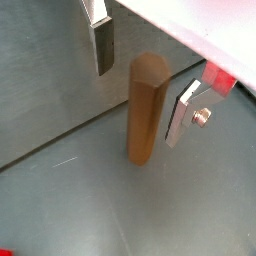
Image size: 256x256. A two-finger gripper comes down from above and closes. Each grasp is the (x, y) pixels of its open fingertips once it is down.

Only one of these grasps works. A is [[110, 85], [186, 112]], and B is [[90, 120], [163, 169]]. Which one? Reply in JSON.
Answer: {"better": "A", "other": "misses"}

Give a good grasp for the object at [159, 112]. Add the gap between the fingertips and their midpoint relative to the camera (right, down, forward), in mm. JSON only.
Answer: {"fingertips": [[116, 97], [174, 111]], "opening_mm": 55, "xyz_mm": [19, -17, 145]}

